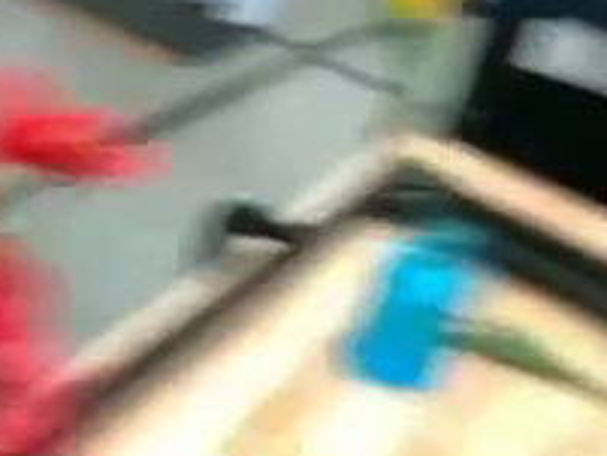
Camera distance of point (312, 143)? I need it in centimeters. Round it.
284

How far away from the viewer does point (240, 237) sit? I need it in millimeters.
745

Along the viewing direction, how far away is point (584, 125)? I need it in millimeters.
1631

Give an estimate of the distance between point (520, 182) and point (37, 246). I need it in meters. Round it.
1.42

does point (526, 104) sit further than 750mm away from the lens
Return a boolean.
True

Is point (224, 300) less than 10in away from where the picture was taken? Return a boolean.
False

